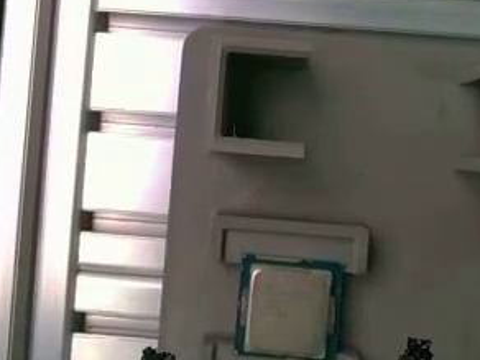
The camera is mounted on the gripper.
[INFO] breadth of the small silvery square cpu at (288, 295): 3.7 cm
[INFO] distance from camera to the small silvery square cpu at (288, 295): 23.6 cm
